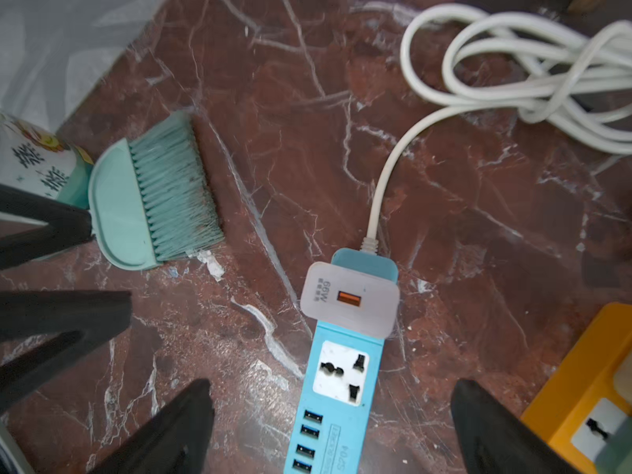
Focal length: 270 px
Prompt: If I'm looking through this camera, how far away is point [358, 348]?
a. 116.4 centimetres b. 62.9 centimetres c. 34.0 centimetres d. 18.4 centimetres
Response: d

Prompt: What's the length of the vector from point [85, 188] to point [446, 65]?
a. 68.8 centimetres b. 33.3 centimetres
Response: b

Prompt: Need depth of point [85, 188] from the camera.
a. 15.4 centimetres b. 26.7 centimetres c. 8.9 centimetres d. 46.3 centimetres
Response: b

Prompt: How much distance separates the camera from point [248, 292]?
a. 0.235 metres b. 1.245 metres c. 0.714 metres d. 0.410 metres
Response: a

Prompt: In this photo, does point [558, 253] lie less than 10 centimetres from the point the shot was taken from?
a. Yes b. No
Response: b

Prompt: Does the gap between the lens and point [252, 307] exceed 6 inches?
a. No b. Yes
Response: b

